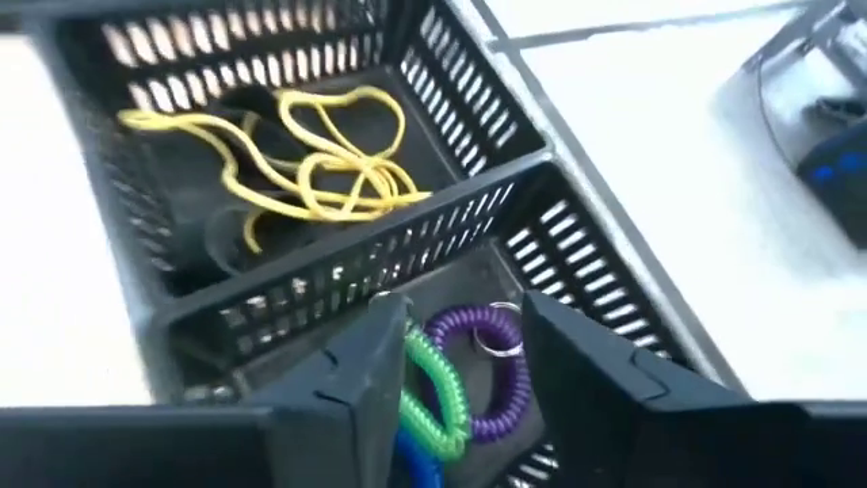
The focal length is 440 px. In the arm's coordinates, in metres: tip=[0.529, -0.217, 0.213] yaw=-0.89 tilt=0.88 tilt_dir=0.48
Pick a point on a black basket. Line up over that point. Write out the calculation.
Black basket: at (115, 63)
Spot straight below the gripper: (408, 383)
Offset right in the picture ≈ -0.123 m
Offset up in the picture ≈ 0.098 m
Picture right, in the arm's axes = (cos(yaw), sin(yaw)) = (cos(-0.89), sin(-0.89)) = (0.629, -0.777)
Picture up, in the arm's axes = (-sin(yaw), cos(yaw)) = (0.777, 0.629)
Move = offset right × picture right + offset up × picture up = -0.123 × (0.629, -0.777) + 0.098 × (0.777, 0.629) = (-0.001, 0.157) m
New position = tip + move = (0.529, -0.217) + (-0.001, 0.157) = (0.528, -0.060) m
Distance to move = √((-0.001)² + 0.157²) = 0.157 m
Lined up already (within 0.02 m)? 0.157 ≥ 0.02, so no
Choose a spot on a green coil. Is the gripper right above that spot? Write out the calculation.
Green coil: at (440, 439)
Spot straight below the gripper: (408, 383)
Offset right in the picture ≈ 0.011 m
Offset up in the picture ≈ -0.022 m
Picture right, in the arm's axes = (cos(yaw), sin(yaw)) = (cos(-0.89), sin(-0.89)) = (0.629, -0.777)
Picture up, in the arm's axes = (-sin(yaw), cos(yaw)) = (0.777, 0.629)
Move = offset right × picture right + offset up × picture up = 0.011 × (0.629, -0.777) + (-0.022) × (0.777, 0.629) = (-0.010, -0.022) m
New position = tip + move = (0.529, -0.217) + (-0.010, -0.022) = (0.519, -0.239) m
Distance to move = √((-0.010)² + (-0.022)²) = 0.024 m
Lined up (within 0.02 m)? 0.024 ≥ 0.02, so no
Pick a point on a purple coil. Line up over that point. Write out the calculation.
Purple coil: at (458, 319)
Spot straight below the gripper: (408, 383)
Offset right in the picture ≈ 0.020 m
Offset up in the picture ≈ 0.028 m
Picture right, in the arm's axes = (cos(yaw), sin(yaw)) = (cos(-0.89), sin(-0.89)) = (0.629, -0.777)
Picture up, in the arm's axes = (-sin(yaw), cos(yaw)) = (0.777, 0.629)
Move = offset right × picture right + offset up × picture up = 0.020 × (0.629, -0.777) + 0.028 × (0.777, 0.629) = (0.034, 0.002) m
New position = tip + move = (0.529, -0.217) + (0.034, 0.002) = (0.563, -0.215) m
Distance to move = √(0.034² + 0.002²) = 0.034 m
Lined up already (within 0.02 m)? 0.034 ≥ 0.02, so no
